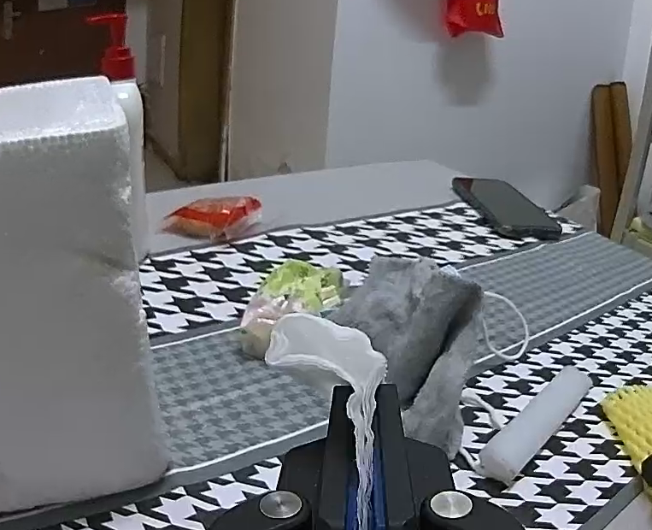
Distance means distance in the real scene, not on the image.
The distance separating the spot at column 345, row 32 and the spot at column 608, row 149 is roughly 145.3cm.
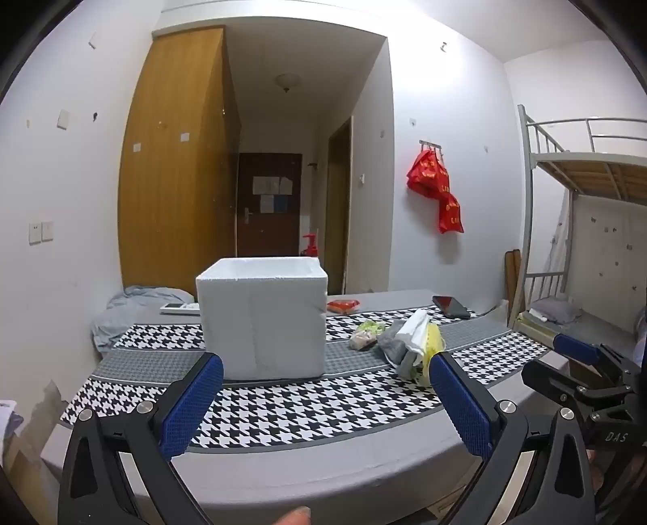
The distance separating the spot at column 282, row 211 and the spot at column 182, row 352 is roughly 378.3cm.
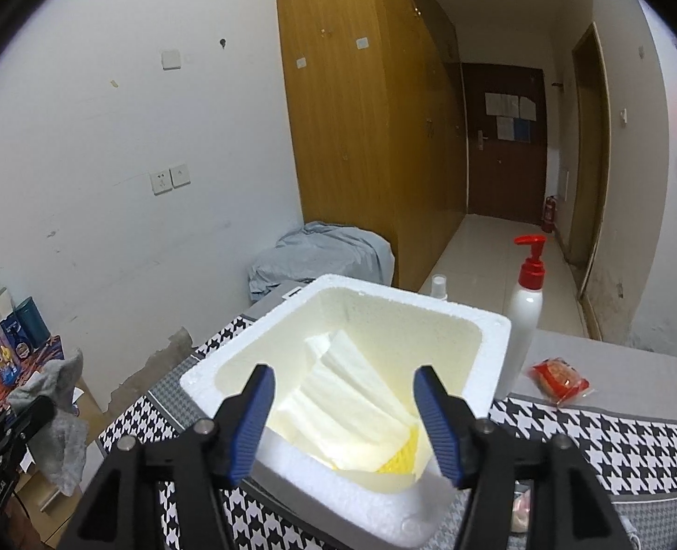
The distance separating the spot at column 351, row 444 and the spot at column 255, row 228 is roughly 129.6cm.
